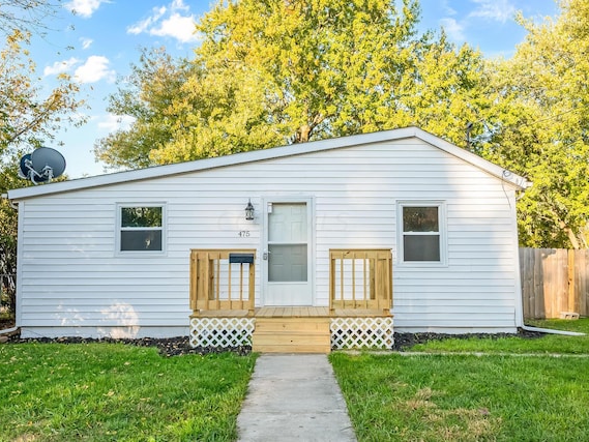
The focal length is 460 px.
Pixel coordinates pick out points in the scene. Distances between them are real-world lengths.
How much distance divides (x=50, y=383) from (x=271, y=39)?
1676 cm

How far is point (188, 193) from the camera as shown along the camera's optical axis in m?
7.50

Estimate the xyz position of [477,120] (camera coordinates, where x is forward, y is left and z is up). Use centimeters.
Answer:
(1554, -614, 337)

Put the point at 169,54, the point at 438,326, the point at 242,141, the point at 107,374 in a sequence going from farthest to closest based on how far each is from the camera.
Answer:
the point at 169,54
the point at 242,141
the point at 438,326
the point at 107,374

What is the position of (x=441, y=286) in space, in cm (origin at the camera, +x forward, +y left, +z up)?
(748, -237, -105)

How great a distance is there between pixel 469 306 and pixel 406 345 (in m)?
1.60

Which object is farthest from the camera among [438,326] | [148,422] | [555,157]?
[555,157]

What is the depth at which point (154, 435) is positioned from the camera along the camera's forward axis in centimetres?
310

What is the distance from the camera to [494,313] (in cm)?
749

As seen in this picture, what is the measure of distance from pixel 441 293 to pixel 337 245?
1835 millimetres

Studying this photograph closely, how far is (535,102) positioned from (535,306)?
9.63m

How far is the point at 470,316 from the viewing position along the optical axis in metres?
7.48

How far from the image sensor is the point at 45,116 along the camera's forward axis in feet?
34.7

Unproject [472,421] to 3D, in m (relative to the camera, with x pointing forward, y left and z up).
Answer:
(3.40, -1.30, -1.47)

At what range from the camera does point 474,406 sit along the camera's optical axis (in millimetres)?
3737

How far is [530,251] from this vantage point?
9877 millimetres

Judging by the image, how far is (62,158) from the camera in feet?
28.2

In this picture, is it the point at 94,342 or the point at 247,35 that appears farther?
the point at 247,35

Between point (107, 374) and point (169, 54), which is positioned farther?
point (169, 54)

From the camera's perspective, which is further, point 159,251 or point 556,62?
point 556,62

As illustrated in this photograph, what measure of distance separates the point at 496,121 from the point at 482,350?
11.3m

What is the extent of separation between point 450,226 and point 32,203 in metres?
6.86

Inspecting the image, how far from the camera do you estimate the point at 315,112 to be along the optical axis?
62.0 feet
